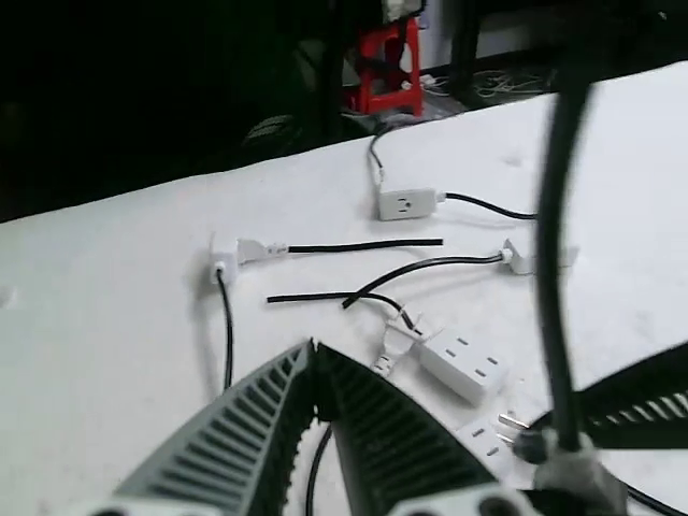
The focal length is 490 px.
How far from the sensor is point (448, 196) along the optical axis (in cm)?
38.4

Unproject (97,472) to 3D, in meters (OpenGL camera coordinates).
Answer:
(-0.119, -0.111, -0.248)

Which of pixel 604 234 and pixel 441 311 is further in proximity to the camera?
pixel 604 234

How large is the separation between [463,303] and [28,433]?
0.858 ft

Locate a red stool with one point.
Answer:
[390,67]

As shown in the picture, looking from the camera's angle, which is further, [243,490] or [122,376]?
[122,376]

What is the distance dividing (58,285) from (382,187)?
246 mm

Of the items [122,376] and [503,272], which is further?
[503,272]

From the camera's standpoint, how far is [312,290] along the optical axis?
0.32 m

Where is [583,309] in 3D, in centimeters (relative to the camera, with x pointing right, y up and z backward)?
(15.9, -3.6, -31.2)

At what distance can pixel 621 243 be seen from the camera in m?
0.35

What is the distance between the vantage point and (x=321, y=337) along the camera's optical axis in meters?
0.30

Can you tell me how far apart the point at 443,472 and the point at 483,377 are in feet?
0.62

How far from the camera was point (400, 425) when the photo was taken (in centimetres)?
10.1

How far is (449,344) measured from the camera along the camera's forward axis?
28.1 cm

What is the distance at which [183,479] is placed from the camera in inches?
3.31

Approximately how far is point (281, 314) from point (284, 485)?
21.6cm

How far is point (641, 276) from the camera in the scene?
33.0cm
